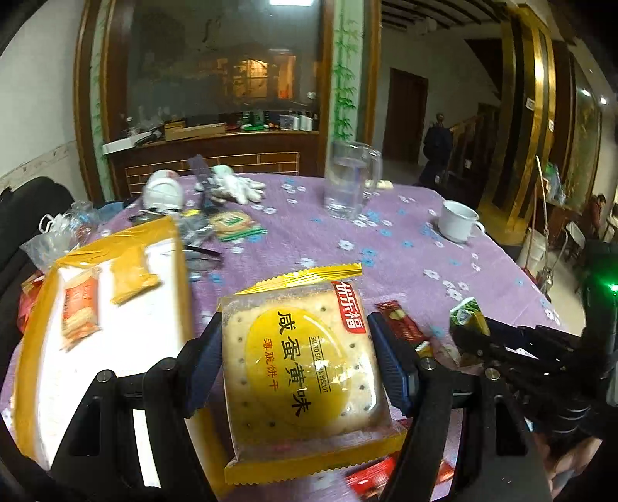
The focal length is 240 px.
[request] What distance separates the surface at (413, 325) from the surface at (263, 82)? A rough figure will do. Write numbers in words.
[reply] One thousand three hundred thirty millimetres
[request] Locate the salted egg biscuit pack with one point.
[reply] (301, 359)
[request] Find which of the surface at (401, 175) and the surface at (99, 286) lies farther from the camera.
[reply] The surface at (401, 175)
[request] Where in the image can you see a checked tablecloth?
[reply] Not in frame
